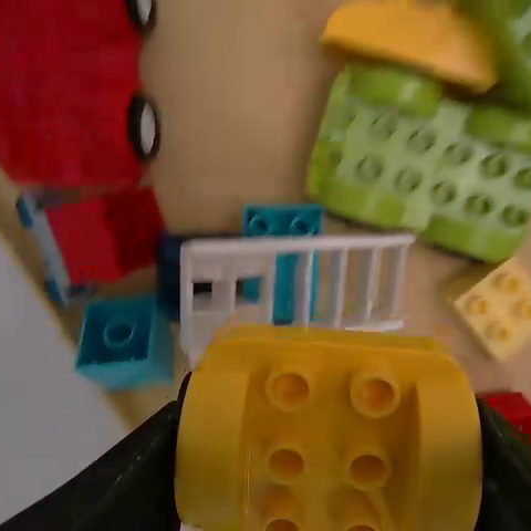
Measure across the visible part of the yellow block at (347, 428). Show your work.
Actual size ≈ 5.5 cm
Opposite edges: (179, 428), (479, 428)
Size in pixels = 479 - 179 = 300 px
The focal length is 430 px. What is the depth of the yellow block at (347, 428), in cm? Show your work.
Depth = focal length * actual size / size in pixels = 430 * 5.5 / 300 = 7.9 cm
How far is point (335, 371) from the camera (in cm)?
8.5
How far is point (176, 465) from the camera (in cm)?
7.7
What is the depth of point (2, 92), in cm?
15.8
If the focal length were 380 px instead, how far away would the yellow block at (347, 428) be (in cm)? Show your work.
Depth = focal length * actual size / size in pixels = 380 * 5.5 / 300 = 7.0 cm
